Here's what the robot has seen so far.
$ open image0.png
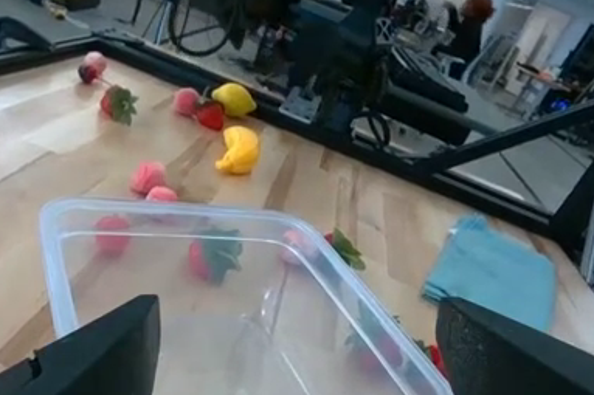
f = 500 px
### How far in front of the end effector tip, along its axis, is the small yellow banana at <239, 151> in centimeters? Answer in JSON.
{"result_cm": 44.0}

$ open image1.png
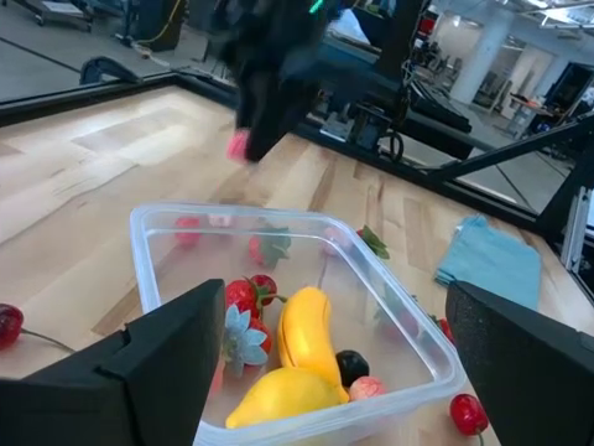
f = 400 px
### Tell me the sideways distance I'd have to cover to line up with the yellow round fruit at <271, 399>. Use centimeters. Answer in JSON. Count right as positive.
{"right_cm": -2.6}

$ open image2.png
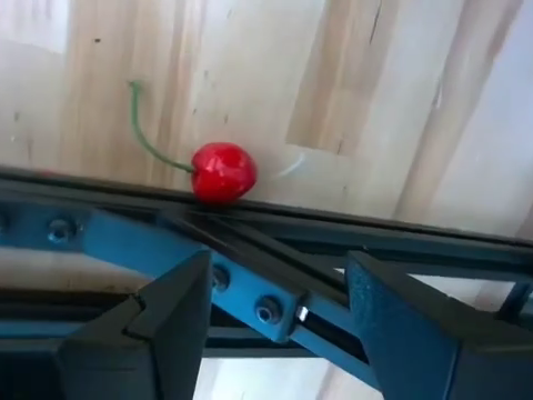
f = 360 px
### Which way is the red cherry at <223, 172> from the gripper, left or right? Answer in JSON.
{"result": "left"}

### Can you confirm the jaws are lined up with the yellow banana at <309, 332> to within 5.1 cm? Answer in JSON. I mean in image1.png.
{"result": false}

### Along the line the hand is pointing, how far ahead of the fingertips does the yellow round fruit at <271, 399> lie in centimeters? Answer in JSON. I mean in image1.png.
{"result_cm": 6.5}

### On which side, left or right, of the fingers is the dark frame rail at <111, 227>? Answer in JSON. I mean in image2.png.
{"result": "left"}

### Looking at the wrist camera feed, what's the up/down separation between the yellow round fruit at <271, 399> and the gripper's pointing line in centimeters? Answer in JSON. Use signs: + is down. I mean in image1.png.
{"down_cm": 9.7}

